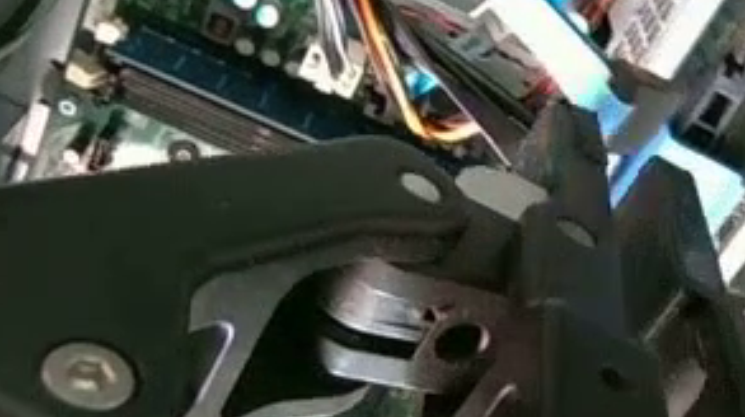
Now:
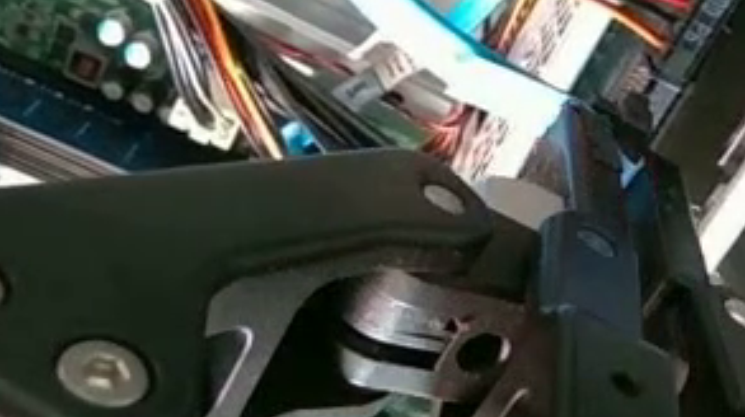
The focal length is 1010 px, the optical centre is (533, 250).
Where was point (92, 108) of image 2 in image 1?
[225, 62]
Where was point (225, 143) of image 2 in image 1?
[347, 92]
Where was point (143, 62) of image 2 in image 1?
[272, 22]
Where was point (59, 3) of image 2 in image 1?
out of view
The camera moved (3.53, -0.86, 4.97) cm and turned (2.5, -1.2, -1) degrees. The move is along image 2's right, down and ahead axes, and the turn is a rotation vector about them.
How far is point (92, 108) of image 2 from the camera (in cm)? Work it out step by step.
Match in image 1: (225, 62)
Lens distortion: small
With the camera's turn undone = (225, 62) rotated by (-2.5, 1.2, 1) degrees = (253, 103)
Disparity in x = 253 − 92 = 161 px
Pixels from centre = 253 − 533 = -280 px
Depth = (focal length × move right − pixels from centre × move ahead) ÷ disparity = (1010 × 3.53 − (-280) × 4.97) ÷ 161 = (3565.3 − (-1391.6)) ÷ 161 = 4956.9 ÷ 161 = 30.8 cm
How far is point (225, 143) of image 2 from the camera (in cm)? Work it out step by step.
Match in image 1: (347, 92)
Lens distortion: small
With the camera's turn undone = (347, 92) rotated by (-2.5, 1.2, 1) degrees = (372, 134)
Disparity in x = 372 − 225 = 147 px
Pixels from centre = 372 − 533 = -161 px
Depth = (focal length × move right − pixels from centre × move ahead) ÷ disparity = (1010 × 3.53 − (-161) × 4.97) ÷ 147 = (3565.3 − (-800.17)) ÷ 147 = 4365.47 ÷ 147 = 29.7 cm
